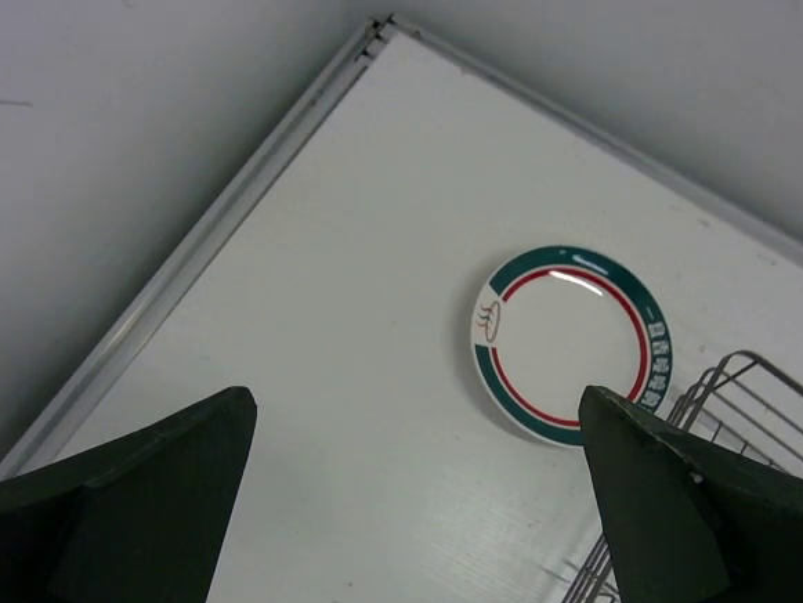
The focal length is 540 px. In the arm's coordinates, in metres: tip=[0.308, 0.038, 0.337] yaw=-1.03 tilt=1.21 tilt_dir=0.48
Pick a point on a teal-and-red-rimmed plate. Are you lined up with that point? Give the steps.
Teal-and-red-rimmed plate: at (564, 321)
Going straight down, the gripper lands at: (371, 479)
Gap right in the image ≈ 0.183 m
Gap up in the image ≈ 0.151 m
Image right, in the arm's axes = (cos(yaw), sin(yaw)) = (cos(-1.03), sin(-1.03)) = (0.515, -0.857)
Image up, in the arm's axes = (-sin(yaw), cos(yaw)) = (0.857, 0.515)
Move = gap right · image right + gap up · image up = 0.183 · (0.515, -0.857) + 0.151 · (0.857, 0.515) = (0.224, -0.079) m
Goal = tip + move = (0.308, 0.038) + (0.224, -0.079) = (0.532, -0.041) m
Distance to move = √(0.224² + (-0.079)²) = 0.238 m
Lined up (within 0.02 m)? 0.238 ≥ 0.02, so no
